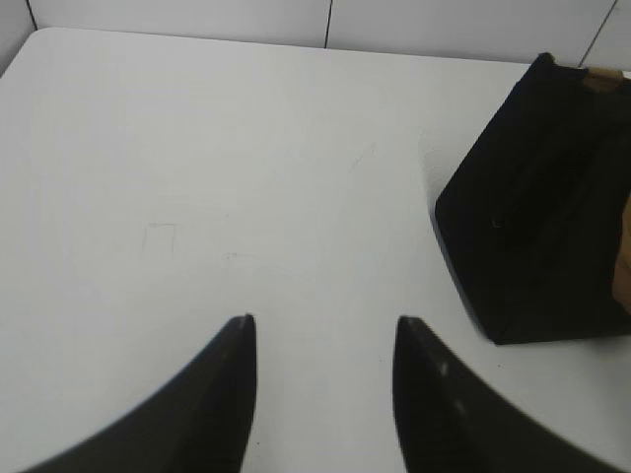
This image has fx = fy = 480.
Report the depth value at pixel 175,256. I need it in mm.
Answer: 392 mm
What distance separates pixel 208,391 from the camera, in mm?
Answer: 83 mm
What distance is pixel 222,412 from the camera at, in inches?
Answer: 3.4 in
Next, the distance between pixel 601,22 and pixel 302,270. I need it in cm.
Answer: 53.4 cm
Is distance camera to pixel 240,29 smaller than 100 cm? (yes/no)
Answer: yes
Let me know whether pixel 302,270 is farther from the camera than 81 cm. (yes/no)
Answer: no
